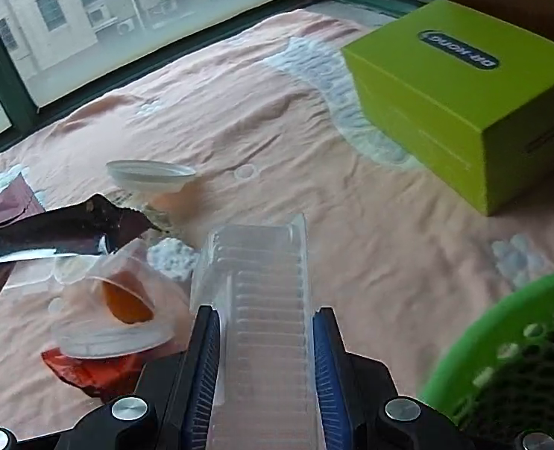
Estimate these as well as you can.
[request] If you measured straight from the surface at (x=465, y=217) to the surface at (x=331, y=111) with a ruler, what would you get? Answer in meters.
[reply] approximately 0.227 m
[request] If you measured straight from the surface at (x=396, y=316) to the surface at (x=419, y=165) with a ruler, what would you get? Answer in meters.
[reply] approximately 0.166 m
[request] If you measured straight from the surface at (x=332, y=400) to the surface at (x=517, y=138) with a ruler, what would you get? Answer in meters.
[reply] approximately 0.287 m
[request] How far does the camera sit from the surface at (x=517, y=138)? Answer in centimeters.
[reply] approximately 30.2 cm
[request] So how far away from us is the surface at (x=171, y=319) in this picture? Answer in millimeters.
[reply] approximately 343 mm
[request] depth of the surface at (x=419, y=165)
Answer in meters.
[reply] approximately 0.409 m
